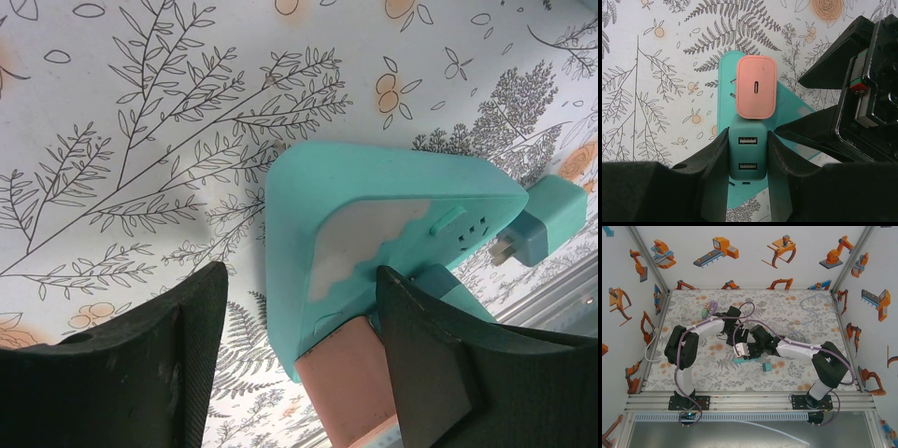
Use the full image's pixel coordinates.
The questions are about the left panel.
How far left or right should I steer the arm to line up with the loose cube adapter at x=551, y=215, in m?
0.147 meters to the right.
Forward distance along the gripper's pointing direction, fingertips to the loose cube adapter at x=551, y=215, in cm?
~6.0 centimeters.
